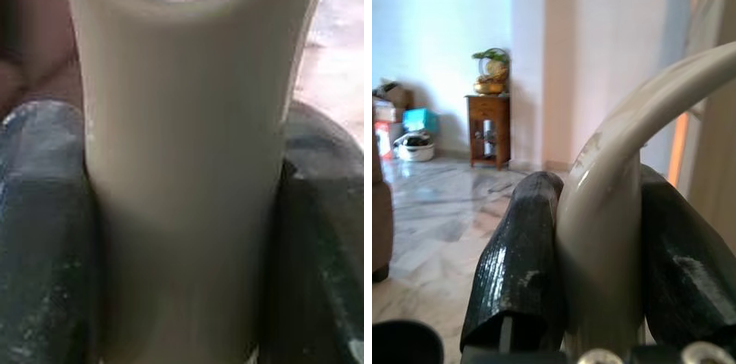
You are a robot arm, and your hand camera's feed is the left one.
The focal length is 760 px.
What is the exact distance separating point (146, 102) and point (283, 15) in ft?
0.048

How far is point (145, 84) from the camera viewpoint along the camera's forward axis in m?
0.068

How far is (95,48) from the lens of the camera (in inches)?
2.76

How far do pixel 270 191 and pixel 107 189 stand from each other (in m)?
0.017

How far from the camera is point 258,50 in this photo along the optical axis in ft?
0.218

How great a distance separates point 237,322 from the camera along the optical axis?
86mm

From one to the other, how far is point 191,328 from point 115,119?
0.026 meters

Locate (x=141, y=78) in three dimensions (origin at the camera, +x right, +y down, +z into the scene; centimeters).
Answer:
(-0.4, -0.9, 6.7)

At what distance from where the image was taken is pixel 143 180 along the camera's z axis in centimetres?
7.3

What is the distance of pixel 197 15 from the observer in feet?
0.206

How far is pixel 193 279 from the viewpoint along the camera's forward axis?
3.12 inches

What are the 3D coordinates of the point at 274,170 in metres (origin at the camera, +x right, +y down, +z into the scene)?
(0.009, -0.001, 0.078)

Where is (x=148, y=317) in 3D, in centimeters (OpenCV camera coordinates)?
(-0.4, 1.4, 8.2)

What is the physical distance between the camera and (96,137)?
75 millimetres

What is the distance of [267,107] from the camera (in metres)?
0.072
